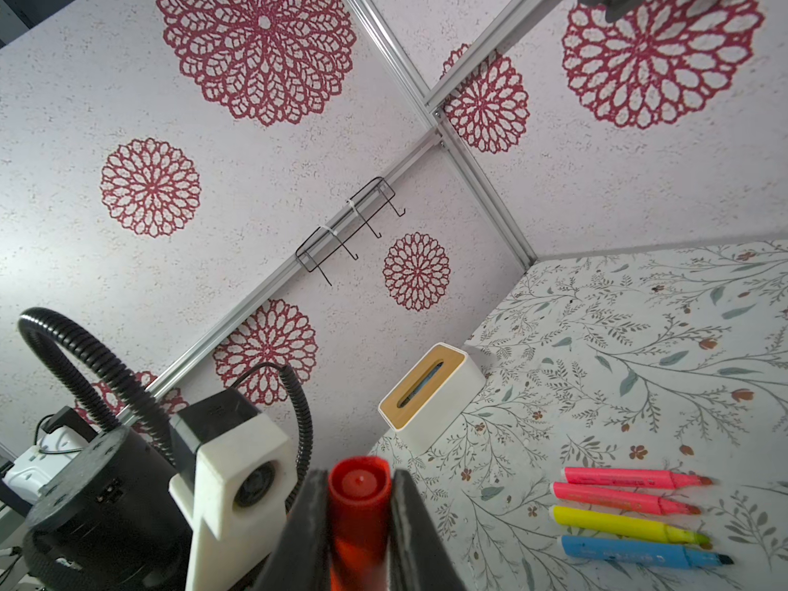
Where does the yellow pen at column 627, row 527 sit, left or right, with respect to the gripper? right
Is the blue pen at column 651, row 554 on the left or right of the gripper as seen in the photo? right
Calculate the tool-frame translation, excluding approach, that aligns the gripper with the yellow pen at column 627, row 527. right 0.242 meters, down 0.226 meters
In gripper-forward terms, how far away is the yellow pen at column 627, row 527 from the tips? around 0.122 meters
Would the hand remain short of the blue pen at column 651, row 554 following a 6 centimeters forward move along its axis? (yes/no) yes
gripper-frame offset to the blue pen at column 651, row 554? right 0.242 meters, down 0.219 meters, forward 0.097 meters
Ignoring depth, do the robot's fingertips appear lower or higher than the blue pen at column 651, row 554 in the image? higher
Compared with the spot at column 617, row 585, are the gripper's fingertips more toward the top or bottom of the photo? top
